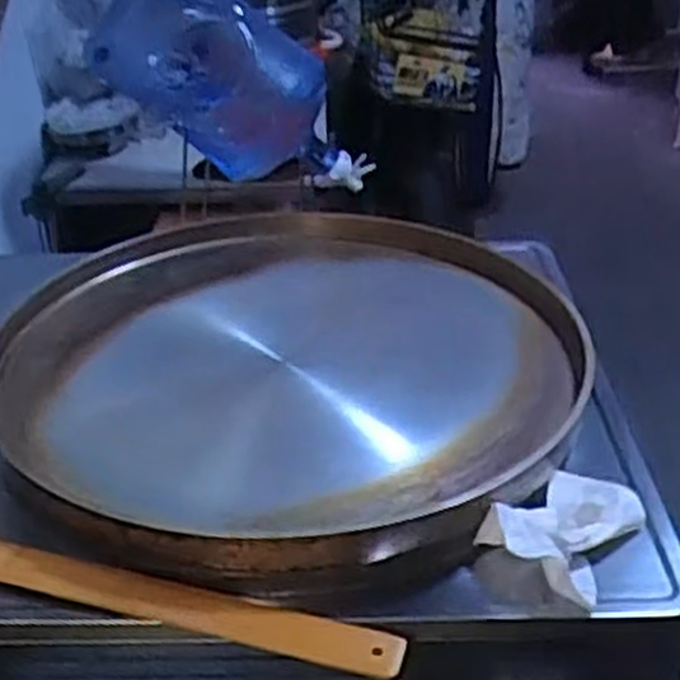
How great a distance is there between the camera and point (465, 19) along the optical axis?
2.278 metres

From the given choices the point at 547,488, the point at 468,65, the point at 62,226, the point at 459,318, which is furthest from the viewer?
the point at 468,65

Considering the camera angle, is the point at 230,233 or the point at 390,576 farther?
the point at 230,233

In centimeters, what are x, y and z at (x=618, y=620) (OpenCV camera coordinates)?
(20.4, 20.7, 73.9)

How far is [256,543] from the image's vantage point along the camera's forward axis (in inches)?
28.74

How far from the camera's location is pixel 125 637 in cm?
73.5

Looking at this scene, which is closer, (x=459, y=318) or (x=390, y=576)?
(x=390, y=576)

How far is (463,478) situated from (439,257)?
15.13 inches

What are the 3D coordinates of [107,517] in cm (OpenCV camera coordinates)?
(-17.8, 13.6, 75.1)

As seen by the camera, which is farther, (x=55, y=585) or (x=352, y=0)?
(x=352, y=0)

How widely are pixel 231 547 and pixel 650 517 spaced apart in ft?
1.137

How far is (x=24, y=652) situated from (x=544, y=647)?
39.4 cm

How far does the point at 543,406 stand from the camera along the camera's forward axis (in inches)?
35.45

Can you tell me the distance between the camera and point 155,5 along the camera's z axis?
151.2 centimetres

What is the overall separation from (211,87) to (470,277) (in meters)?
0.699

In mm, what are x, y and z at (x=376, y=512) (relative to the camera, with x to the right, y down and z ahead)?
(29, 135, 780)

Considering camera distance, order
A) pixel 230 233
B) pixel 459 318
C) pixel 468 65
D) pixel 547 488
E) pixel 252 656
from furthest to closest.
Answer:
pixel 468 65
pixel 230 233
pixel 459 318
pixel 547 488
pixel 252 656

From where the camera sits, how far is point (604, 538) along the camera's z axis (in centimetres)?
79.4

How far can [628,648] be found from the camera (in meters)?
0.748

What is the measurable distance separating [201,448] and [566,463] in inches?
12.68

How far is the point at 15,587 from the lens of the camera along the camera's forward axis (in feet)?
2.490

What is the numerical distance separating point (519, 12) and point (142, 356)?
215.7 centimetres

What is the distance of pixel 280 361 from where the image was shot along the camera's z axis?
0.990 m
